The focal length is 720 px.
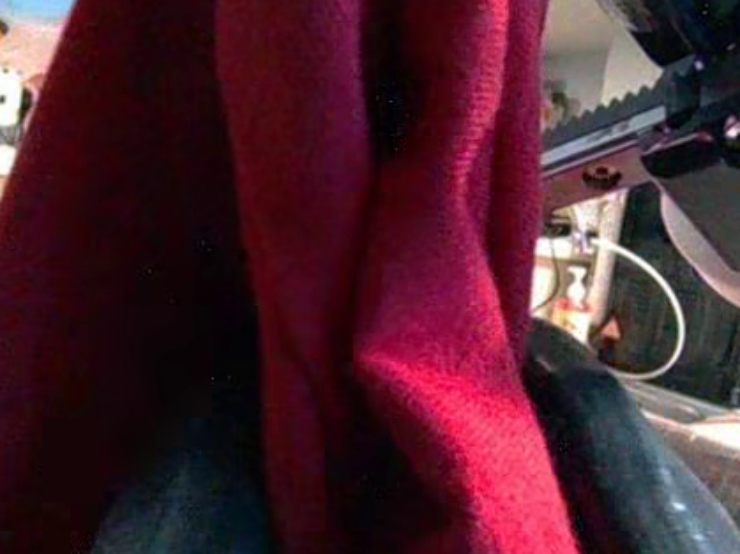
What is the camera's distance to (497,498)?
55mm

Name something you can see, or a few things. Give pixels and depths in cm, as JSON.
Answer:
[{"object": "shirt", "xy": [361, 262], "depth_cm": 6.1}]

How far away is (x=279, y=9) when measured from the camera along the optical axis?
0.189ft

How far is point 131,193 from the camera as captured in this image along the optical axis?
0.239ft

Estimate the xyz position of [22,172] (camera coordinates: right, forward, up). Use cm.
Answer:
(-3.6, 7.2, 1.1)

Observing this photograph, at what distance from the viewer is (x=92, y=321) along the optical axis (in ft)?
0.25

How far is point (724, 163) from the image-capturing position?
0.10 m

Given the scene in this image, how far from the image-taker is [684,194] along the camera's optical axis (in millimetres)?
106

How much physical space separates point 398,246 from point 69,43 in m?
0.04

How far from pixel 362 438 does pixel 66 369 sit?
3.6cm

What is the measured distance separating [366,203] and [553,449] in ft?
0.09

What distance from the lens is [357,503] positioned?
6.2 cm

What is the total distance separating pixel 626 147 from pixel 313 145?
68mm

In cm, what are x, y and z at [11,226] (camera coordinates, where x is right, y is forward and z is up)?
(-3.7, 7.2, 0.5)

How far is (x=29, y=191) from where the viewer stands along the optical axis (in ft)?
0.24
